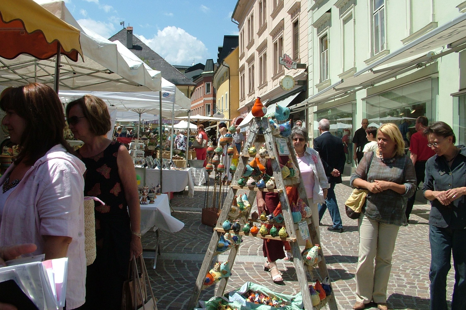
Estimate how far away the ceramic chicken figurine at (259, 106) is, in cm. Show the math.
Edge pixels: (259, 96), (259, 117)
Actual size ≈ 16.6 cm
Apparent size = 117 − 96 = 21 px
Focal length ≈ 360 px
Distance from the camera = focal length × actual size / apparent size = 360 × 16.6 / 21 = 284.6 cm
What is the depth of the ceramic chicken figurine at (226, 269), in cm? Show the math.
Edge pixels: (224, 261), (227, 277)
Actual size ≈ 13.5 cm
Apparent size = √((227 − 224)² + (277 − 261)²) = 16 px
Distance from the camera = focal length × actual size / apparent size = 360 × 13.5 / 16 = 303.8 cm
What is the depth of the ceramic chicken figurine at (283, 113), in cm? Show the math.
Edge pixels: (279, 104), (279, 121)
Actual size ≈ 14.2 cm
Apparent size = 121 − 104 = 17 px
Distance from the camera = focal length × actual size / apparent size = 360 × 14.2 / 17 = 300.7 cm
